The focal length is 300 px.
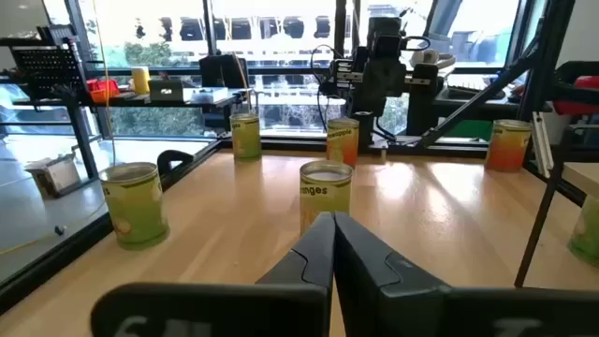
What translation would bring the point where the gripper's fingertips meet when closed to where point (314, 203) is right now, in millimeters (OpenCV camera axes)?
(5, 20, 264)

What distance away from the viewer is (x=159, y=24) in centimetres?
306.4

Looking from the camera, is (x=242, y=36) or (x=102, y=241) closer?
(x=102, y=241)

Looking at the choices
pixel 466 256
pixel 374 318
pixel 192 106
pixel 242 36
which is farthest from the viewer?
pixel 242 36

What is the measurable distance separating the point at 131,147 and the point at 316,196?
11.683ft

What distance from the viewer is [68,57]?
2.00 meters

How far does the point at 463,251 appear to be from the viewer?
1.262 feet

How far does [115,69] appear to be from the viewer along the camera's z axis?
3215mm

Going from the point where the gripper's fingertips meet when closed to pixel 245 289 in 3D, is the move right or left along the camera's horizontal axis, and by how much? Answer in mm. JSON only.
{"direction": "left", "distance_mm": 17}

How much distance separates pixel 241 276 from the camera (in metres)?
0.34

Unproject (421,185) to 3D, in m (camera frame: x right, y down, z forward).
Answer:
(0.225, 0.027, 0.569)

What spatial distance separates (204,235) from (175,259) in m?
0.06

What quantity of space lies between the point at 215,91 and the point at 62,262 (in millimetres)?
2010

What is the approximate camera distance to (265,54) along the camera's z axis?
10.148ft

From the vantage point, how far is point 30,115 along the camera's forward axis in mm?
3518

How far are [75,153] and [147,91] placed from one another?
1184 millimetres

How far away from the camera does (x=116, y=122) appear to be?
3.56 metres

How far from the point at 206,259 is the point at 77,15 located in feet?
12.00

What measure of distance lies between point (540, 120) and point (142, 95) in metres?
2.28

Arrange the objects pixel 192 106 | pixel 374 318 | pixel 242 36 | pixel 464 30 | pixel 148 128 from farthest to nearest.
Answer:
pixel 148 128 → pixel 242 36 → pixel 464 30 → pixel 192 106 → pixel 374 318

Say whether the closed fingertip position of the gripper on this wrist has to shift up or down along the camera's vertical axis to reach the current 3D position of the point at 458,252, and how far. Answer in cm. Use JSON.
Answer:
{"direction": "down", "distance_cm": 8.3}

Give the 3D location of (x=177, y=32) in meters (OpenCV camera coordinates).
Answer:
(-1.281, -1.432, 3.090)

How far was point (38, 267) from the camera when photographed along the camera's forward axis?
0.34 m

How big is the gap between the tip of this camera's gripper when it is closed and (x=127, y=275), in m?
0.33

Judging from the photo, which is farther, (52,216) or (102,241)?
(52,216)

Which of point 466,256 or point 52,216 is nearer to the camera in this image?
point 466,256

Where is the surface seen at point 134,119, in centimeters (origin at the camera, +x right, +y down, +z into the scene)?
(-198.3, -61.8, 355.9)
